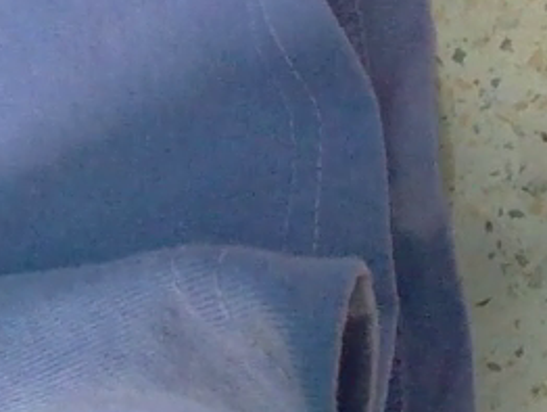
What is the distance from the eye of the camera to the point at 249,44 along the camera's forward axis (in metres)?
0.15

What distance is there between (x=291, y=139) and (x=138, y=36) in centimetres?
3.8

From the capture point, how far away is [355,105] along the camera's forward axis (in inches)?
5.71

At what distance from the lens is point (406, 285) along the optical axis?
0.472 ft

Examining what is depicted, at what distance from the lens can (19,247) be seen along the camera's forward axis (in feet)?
0.58

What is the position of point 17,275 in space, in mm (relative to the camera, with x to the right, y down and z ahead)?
(-51, 14, 167)

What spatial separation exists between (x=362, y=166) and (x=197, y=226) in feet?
0.12

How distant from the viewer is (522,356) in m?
0.15

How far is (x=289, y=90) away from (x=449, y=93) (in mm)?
30

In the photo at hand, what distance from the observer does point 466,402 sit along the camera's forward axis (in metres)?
0.14

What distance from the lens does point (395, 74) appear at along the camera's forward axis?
0.15 metres

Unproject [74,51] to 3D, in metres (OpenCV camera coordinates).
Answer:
(-0.040, -0.031, 0.170)

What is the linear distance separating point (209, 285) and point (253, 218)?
0.099 ft

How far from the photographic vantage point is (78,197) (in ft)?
0.56

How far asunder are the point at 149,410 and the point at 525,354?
6.9 centimetres

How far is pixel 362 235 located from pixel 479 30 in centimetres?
4.4

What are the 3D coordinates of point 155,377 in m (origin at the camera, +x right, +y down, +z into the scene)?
(-0.020, 0.030, 0.142)

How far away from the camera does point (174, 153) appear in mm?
163
